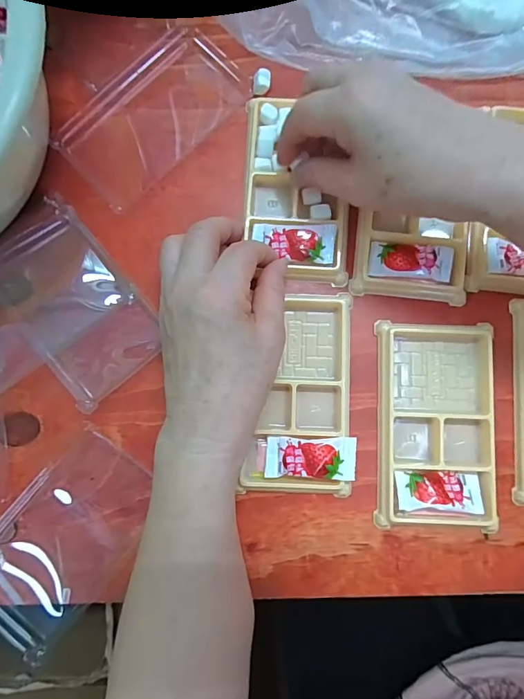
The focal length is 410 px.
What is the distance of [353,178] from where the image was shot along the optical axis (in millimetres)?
237

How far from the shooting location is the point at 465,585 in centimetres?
27.2

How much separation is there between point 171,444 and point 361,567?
15.5 centimetres

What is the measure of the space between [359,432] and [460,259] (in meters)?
0.140

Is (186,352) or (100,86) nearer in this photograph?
(186,352)

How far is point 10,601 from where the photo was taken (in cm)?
27.9

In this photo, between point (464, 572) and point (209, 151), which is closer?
point (464, 572)

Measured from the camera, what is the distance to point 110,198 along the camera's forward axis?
297 mm

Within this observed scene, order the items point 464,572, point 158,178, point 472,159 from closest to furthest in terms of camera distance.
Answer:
point 472,159 < point 464,572 < point 158,178

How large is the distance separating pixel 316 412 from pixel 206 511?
4.04 inches

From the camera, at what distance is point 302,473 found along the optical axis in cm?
27.0

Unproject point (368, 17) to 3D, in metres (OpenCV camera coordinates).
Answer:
(0.076, -0.235, 0.291)

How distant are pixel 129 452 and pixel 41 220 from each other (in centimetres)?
18.1

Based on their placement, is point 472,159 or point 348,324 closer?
point 472,159

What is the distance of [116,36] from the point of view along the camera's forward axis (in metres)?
0.318

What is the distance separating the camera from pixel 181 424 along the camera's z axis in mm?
229

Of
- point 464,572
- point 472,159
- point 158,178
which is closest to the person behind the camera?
point 472,159

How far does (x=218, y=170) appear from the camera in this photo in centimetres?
30.9

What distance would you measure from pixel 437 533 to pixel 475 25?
357 millimetres

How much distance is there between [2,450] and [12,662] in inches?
20.47

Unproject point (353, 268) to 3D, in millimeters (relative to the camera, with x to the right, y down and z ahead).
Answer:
(66, -58, 297)

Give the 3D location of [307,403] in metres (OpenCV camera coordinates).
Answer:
(0.032, 0.038, 0.287)

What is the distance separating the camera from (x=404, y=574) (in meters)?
0.274
